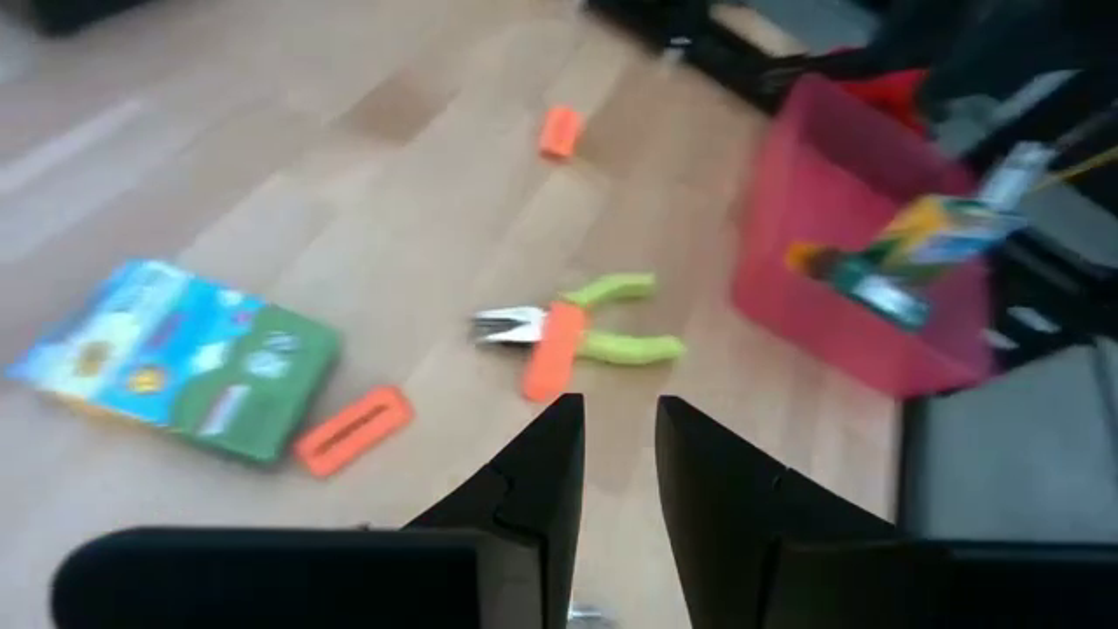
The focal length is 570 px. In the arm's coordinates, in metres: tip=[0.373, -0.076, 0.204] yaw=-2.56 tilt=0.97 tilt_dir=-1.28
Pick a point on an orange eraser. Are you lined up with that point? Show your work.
Orange eraser: pixel (336, 442)
Going straight down, the gripper lands at: (421, 572)
Offset right in the image ≈ -0.051 m
Offset up in the image ≈ 0.057 m
Image right, in the arm's axes = (cos(yaw), sin(yaw)) = (cos(-2.56), sin(-2.56)) = (-0.836, -0.549)
Image up, in the arm's axes = (-sin(yaw), cos(yaw)) = (0.549, -0.836)
Move = offset right * image right + offset up * image up = -0.051 * (-0.836, -0.549) + 0.057 * (0.549, -0.836) = (0.074, -0.020) m
New position = tip + move = (0.373, -0.076) + (0.074, -0.020) = (0.447, -0.096) m
Distance to move = sqrt(0.074^2 + (-0.020)^2) = 0.077 m
Lined up (within 0.02 m)? 0.077 >= 0.02, so no
